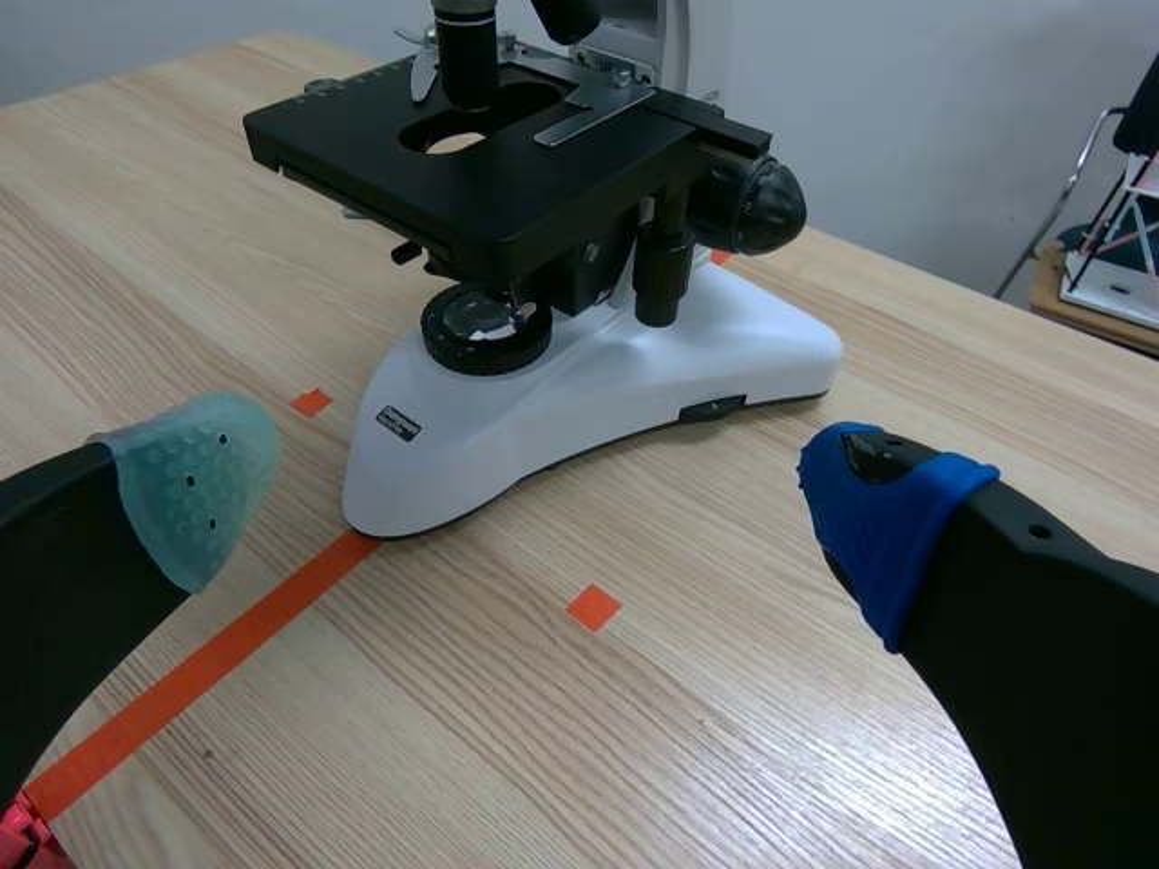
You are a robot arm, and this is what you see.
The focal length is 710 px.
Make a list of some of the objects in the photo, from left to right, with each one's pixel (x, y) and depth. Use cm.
1. orange tape strip: [125, 732]; 29.0 cm
2. orange tape square: [308, 404]; 42.4 cm
3. black and white microscope: [571, 207]; 23.8 cm
4. orange tape square: [593, 609]; 33.9 cm

